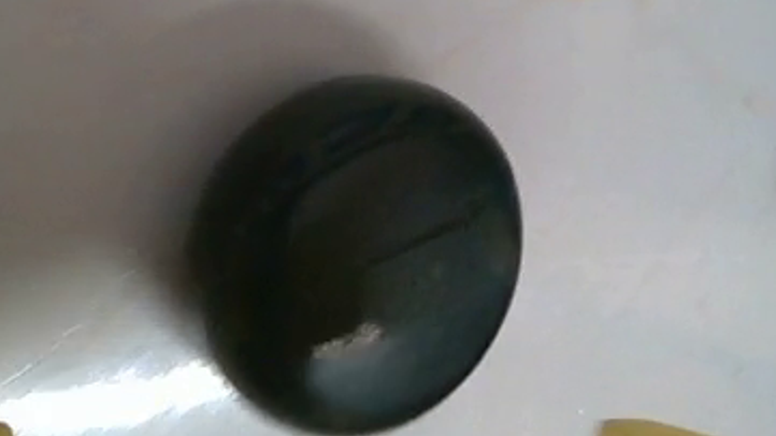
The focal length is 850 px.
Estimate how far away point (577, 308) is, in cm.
15.8
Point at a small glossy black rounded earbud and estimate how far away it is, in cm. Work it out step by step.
Location: (357, 254)
Opposite edges: (282, 421), (425, 87)
Size in pixels = sqrt((425 - 282)^2 + (421 - 87)^2) = 363 px
Real size ≈ 4.6 cm
Depth = focal length * real size / size in pixels = 850 * 4.6 / 363 = 10.8 cm
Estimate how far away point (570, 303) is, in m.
0.156
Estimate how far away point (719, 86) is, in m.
0.169
